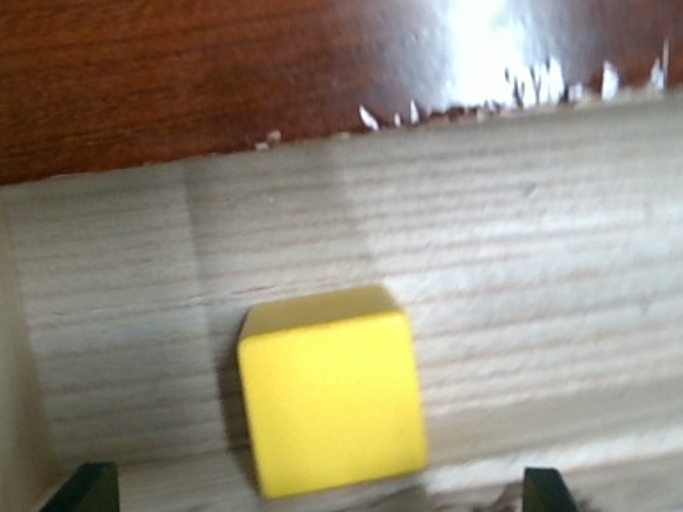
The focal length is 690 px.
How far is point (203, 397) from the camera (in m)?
0.242
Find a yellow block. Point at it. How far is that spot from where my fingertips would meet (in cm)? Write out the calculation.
Where the fingertips would meet: pixel (327, 484), depth ≈ 16.4 cm
Yellow block: pixel (329, 381), depth ≈ 19.9 cm
Forward = object depth - fingertip depth = 19.9 - 16.4 = 3.5 cm
Right of the fingertips ≈ -0.2 cm
Down from the fingertips ≈ -1.7 cm
Straight-line distance = sqrt(forward^2 + right^2 + down^2) = sqrt(3.5^2 + (-0.2)^2 + (-1.7)^2) = 3.9 cm
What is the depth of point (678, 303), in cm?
25.8
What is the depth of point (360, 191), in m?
0.242
